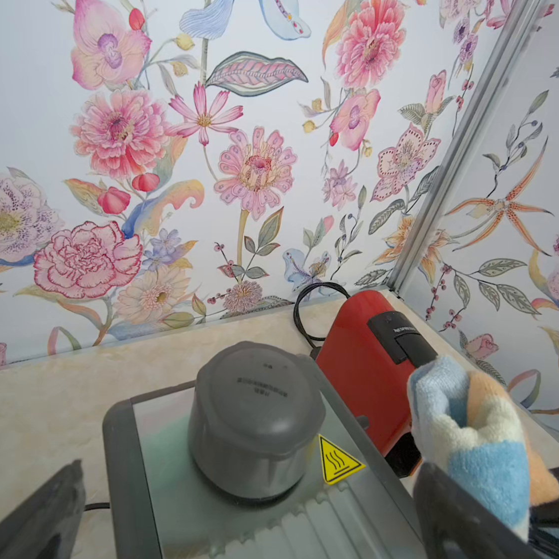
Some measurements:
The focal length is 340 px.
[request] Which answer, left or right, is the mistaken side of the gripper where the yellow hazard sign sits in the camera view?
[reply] Left.
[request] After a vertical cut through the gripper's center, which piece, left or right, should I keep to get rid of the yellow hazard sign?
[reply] Left.
